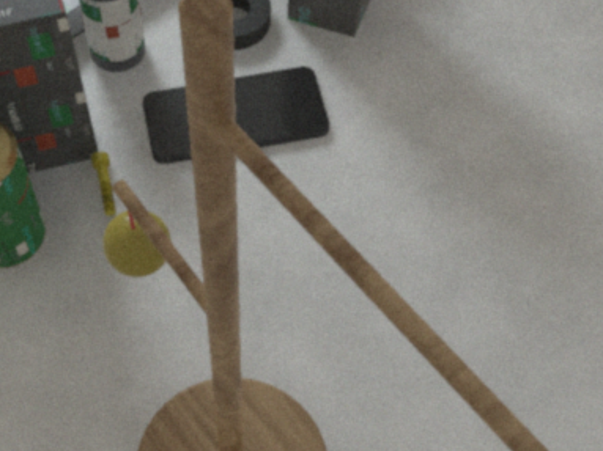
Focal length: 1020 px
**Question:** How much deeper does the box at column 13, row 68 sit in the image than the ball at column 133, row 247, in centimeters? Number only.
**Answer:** 16.9

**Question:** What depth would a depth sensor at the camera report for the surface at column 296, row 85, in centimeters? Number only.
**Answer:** 89.5

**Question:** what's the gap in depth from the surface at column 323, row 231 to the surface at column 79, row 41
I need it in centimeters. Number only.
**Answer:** 60.0

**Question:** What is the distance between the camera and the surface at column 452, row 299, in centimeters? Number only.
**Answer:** 80.5

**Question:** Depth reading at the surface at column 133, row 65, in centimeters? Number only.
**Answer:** 90.6

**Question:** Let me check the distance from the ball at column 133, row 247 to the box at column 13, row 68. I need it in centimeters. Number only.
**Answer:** 24.2

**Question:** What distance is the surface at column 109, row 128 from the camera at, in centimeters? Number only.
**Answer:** 87.5

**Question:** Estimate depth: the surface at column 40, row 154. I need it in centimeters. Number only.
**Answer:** 83.0

